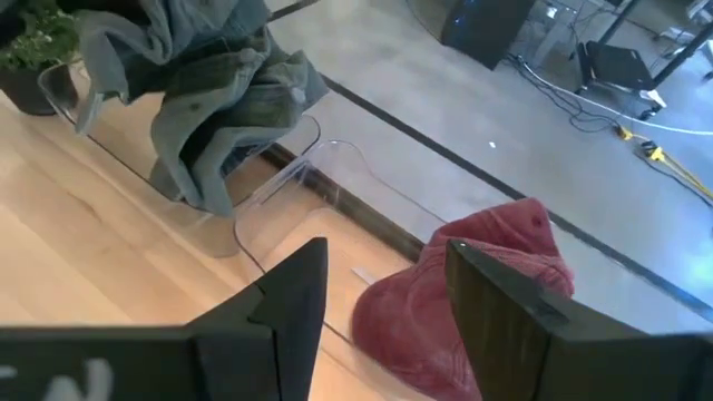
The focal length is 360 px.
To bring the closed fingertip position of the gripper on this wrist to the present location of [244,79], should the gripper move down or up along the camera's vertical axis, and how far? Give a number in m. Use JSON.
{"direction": "up", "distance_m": 0.118}

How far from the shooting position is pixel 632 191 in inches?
82.92

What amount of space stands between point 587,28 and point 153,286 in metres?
3.425

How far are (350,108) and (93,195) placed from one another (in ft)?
5.591

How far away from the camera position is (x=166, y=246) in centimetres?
38.7

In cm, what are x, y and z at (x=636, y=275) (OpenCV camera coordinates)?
(134.3, 36.5, 171.2)

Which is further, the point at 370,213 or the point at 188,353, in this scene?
the point at 370,213

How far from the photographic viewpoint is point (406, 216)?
0.444 metres

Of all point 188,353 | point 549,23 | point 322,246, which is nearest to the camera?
point 188,353

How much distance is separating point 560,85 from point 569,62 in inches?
16.79

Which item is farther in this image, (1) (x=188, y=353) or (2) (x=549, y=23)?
(2) (x=549, y=23)

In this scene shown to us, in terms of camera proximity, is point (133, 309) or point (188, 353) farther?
point (133, 309)

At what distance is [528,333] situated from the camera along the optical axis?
0.217 ft

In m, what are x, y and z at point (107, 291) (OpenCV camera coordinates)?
(-0.238, 0.089, 0.347)

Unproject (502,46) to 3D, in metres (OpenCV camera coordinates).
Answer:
(1.046, -1.074, 2.541)

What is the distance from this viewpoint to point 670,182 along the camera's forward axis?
7.348 ft

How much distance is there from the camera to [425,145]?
1959mm

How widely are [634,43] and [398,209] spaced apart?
3621 mm

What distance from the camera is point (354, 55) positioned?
7.708 feet

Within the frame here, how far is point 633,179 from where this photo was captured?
2.166 metres

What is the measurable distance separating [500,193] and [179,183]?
1.808 meters

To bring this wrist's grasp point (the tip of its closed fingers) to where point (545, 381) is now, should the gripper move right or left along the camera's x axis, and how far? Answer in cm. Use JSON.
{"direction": "right", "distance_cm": 2.2}

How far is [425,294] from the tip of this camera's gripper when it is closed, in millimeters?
187

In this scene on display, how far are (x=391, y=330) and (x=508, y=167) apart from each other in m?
1.885

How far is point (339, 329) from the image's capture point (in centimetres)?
37.6

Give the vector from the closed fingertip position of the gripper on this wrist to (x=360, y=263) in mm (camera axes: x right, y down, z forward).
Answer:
(-3, 57, 318)

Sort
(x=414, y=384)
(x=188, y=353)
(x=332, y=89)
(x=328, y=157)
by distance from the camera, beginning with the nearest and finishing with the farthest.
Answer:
(x=188, y=353)
(x=414, y=384)
(x=328, y=157)
(x=332, y=89)
